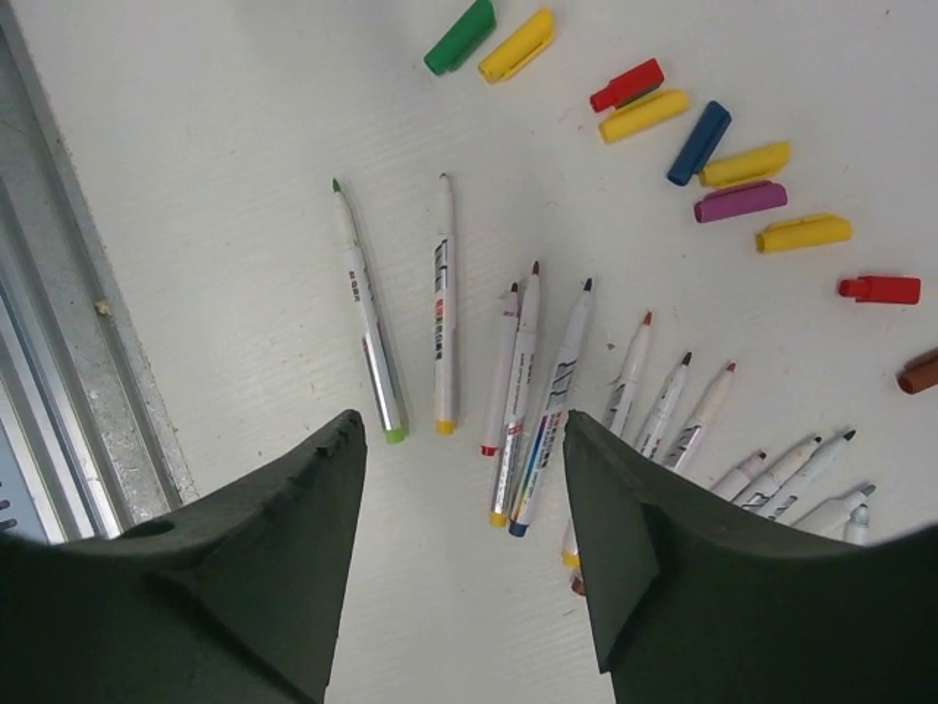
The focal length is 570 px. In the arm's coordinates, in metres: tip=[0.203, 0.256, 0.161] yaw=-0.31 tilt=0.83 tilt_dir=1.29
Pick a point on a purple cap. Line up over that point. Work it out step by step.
Purple cap: pixel (754, 197)
Going straight down, the gripper lands at: (478, 376)
Error right in the picture: about 0.134 m
Error up in the picture: about 0.088 m
Picture right, in the arm's axes = (cos(yaw), sin(yaw)) = (cos(-0.31), sin(-0.31)) = (0.952, -0.305)
Picture up, in the arm's axes = (-sin(yaw), cos(yaw)) = (0.305, 0.952)
Move = error right * picture right + error up * picture up = 0.134 * (0.952, -0.305) + 0.088 * (0.305, 0.952) = (0.154, 0.043) m
New position = tip + move = (0.203, 0.256) + (0.154, 0.043) = (0.357, 0.299) m
Length of the move = sqrt(0.154^2 + 0.043^2) = 0.160 m
Lined up before moving (within 0.02 m)? 0.160 >= 0.02, so no
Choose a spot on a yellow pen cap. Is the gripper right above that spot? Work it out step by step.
Yellow pen cap: pixel (660, 106)
Going straight down, the gripper lands at: (478, 376)
Error right in the picture: about 0.087 m
Error up in the picture: about 0.131 m
Picture right, in the arm's axes = (cos(yaw), sin(yaw)) = (cos(-0.31), sin(-0.31)) = (0.952, -0.305)
Picture up, in the arm's axes = (-sin(yaw), cos(yaw)) = (0.305, 0.952)
Move = error right * picture right + error up * picture up = 0.087 * (0.952, -0.305) + 0.131 * (0.305, 0.952) = (0.123, 0.098) m
New position = tip + move = (0.203, 0.256) + (0.123, 0.098) = (0.326, 0.354) m
Length of the move = sqrt(0.123^2 + 0.098^2) = 0.157 m
Lined up (within 0.02 m)? 0.157 >= 0.02, so no
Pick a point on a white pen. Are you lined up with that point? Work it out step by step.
White pen: pixel (567, 355)
Going straight down, the gripper lands at: (478, 376)
Error right in the picture: about 0.045 m
Error up in the picture: about 0.011 m
Picture right, in the arm's axes = (cos(yaw), sin(yaw)) = (cos(-0.31), sin(-0.31)) = (0.952, -0.305)
Picture up, in the arm's axes = (-sin(yaw), cos(yaw)) = (0.305, 0.952)
Move = error right * picture right + error up * picture up = 0.045 * (0.952, -0.305) + 0.011 * (0.305, 0.952) = (0.046, -0.003) m
New position = tip + move = (0.203, 0.256) + (0.046, -0.003) = (0.249, 0.253) m
Length of the move = sqrt(0.046^2 + (-0.003)^2) = 0.046 m
Lined up (within 0.02 m)? 0.046 >= 0.02, so no
